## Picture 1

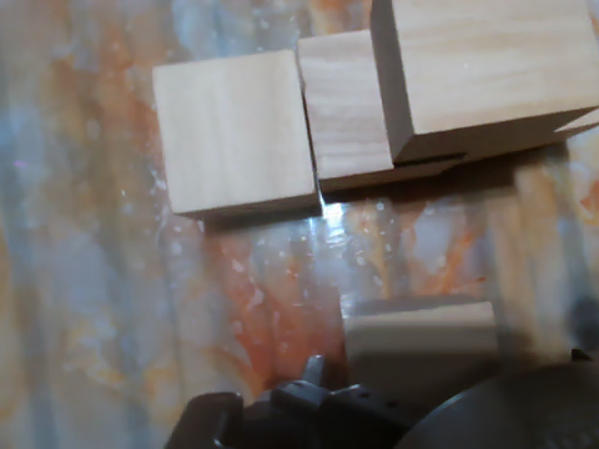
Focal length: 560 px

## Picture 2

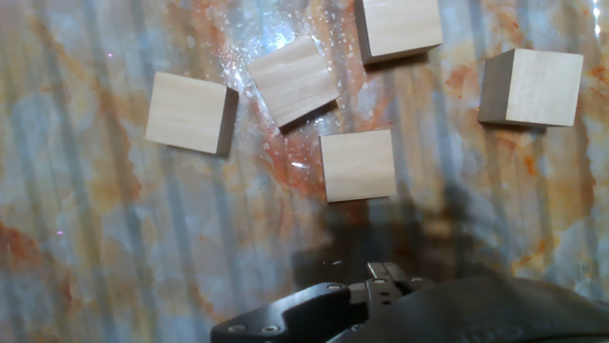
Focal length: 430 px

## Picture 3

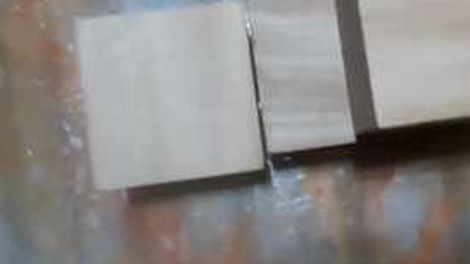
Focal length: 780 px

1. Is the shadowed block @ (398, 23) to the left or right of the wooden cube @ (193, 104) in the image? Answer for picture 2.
right
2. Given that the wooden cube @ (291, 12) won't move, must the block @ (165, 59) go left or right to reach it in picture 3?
right
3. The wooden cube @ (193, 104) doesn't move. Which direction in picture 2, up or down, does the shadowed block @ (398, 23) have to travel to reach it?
down
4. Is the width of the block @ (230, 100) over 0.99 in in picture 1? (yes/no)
yes
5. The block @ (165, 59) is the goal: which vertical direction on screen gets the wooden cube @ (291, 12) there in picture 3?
down
